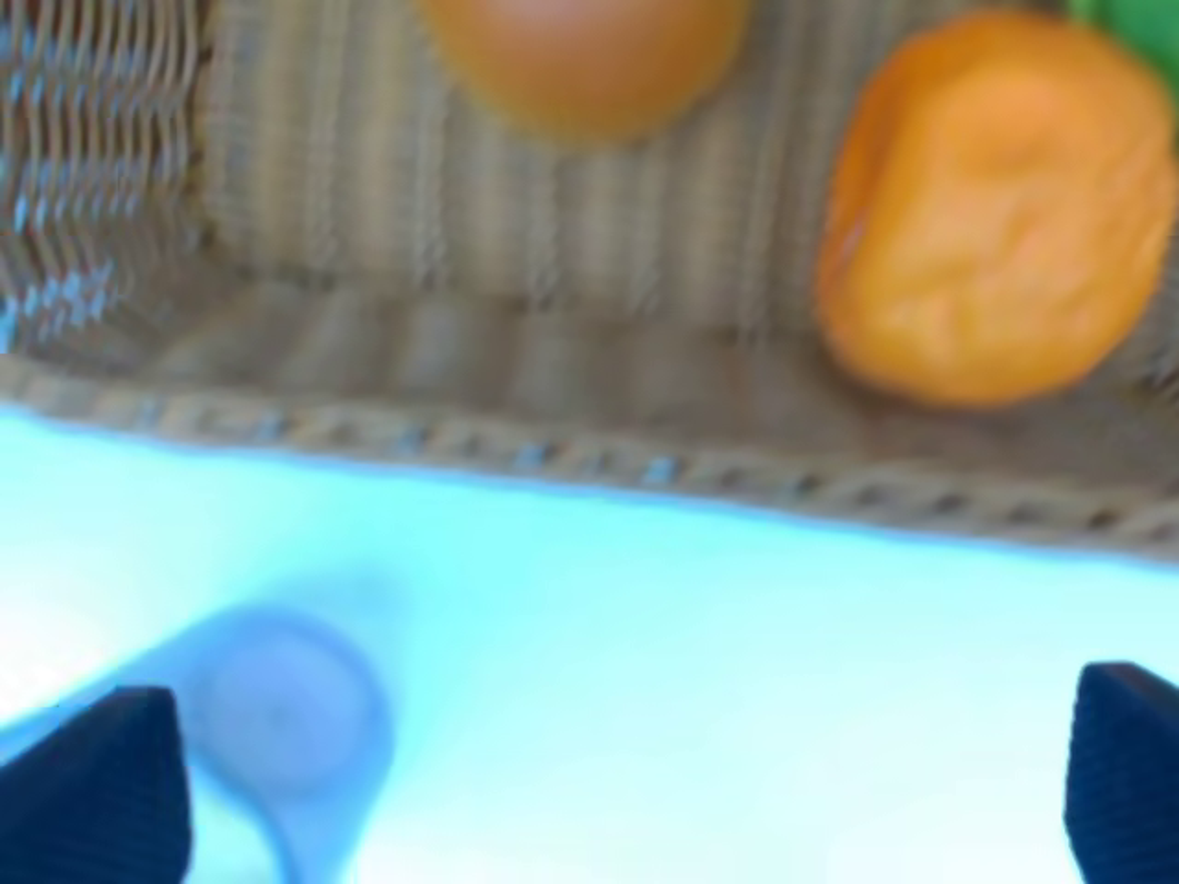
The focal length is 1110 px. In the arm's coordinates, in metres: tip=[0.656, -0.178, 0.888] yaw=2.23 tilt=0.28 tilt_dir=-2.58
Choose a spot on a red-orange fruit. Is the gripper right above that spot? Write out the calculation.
Red-orange fruit: at (581, 56)
Where the gripper would land: (589, 503)
Error right in the picture: about -0.002 m
Error up in the picture: about 0.092 m
Picture right, in the arm's axes = (cos(yaw), sin(yaw)) = (cos(2.23), sin(2.23)) = (-0.612, 0.790)
Picture up, in the arm's axes = (-sin(yaw), cos(yaw)) = (-0.790, -0.612)
Move = error right * picture right + error up * picture up = -0.002 * (-0.612, 0.790) + 0.092 * (-0.790, -0.612) = (-0.071, -0.058) m
New position = tip + move = (0.656, -0.178) + (-0.071, -0.058) = (0.585, -0.236) m
Length of the move = sqrt((-0.071)^2 + (-0.058)^2) = 0.092 m
Lined up (within 0.02 m)? 0.092 >= 0.02, so no
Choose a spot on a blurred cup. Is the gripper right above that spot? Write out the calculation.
Blurred cup: at (279, 721)
Where the gripper would land: (589, 503)
Error right in the picture: about -0.077 m
Error up in the picture: about -0.053 m
Picture right, in the arm's axes = (cos(yaw), sin(yaw)) = (cos(2.23), sin(2.23)) = (-0.612, 0.790)
Picture up, in the arm's axes = (-sin(yaw), cos(yaw)) = (-0.790, -0.612)
Move = error right * picture right + error up * picture up = -0.077 * (-0.612, 0.790) + (-0.053) * (-0.790, -0.612) = (0.089, -0.028) m
New position = tip + move = (0.656, -0.178) + (0.089, -0.028) = (0.745, -0.206) m
Length of the move = sqrt(0.089^2 + (-0.028)^2) = 0.093 m
Lined up (within 0.02 m)? 0.093 >= 0.02, so no
